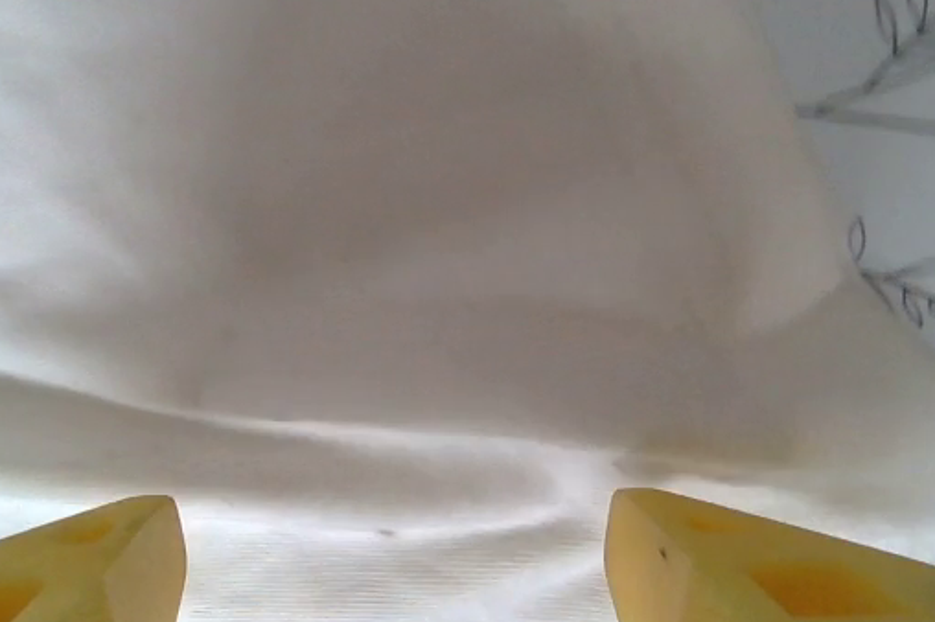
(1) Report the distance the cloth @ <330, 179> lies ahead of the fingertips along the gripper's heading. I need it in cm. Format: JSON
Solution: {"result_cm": 2.9}
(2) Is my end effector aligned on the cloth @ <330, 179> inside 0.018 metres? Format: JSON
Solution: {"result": false}
